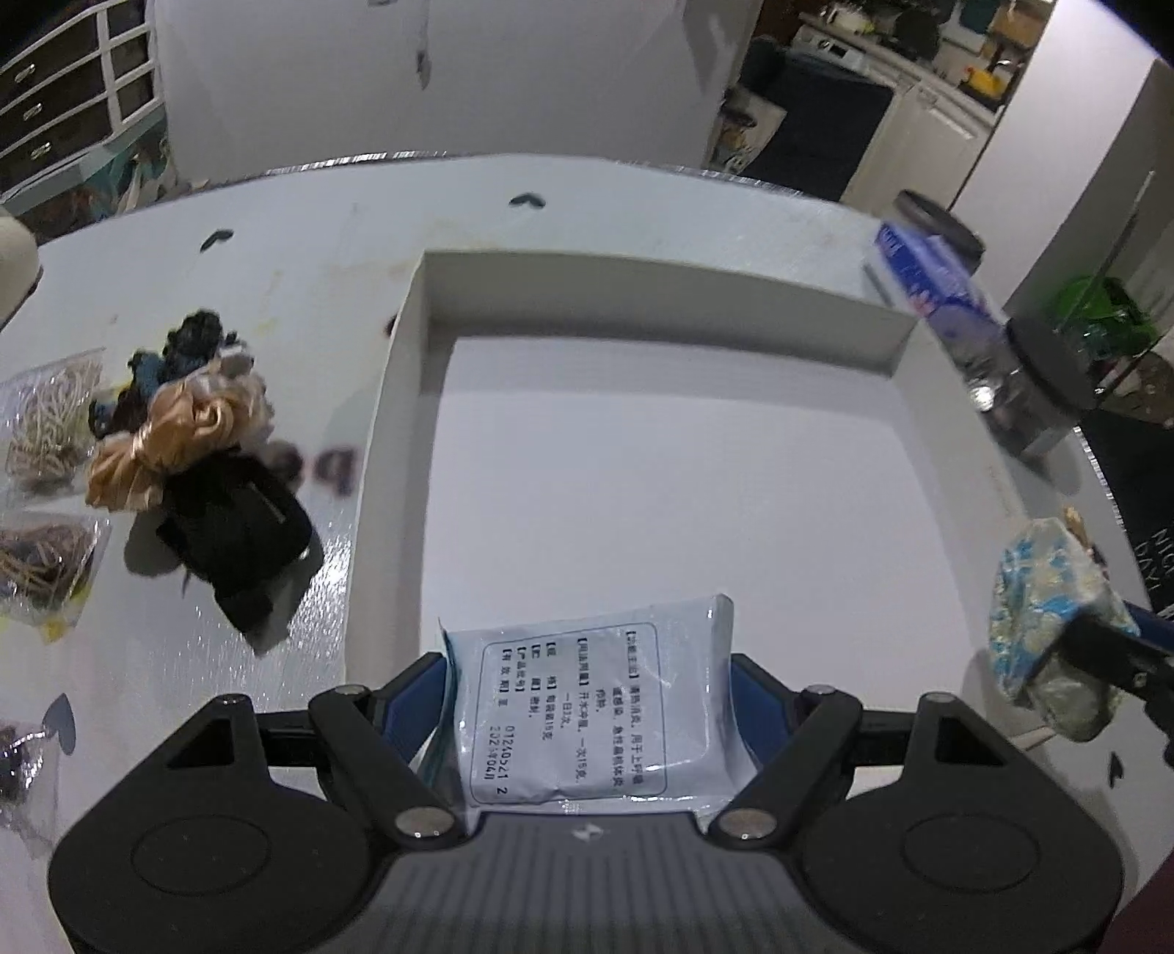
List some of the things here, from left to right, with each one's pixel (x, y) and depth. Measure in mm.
1. beige satin scrunchie: [203, 413], 179 mm
2. white shallow box: [553, 436], 264 mm
3. blue white package: [918, 272], 343 mm
4. white drawer cabinet: [926, 144], 1341 mm
5. clear jar: [1031, 388], 285 mm

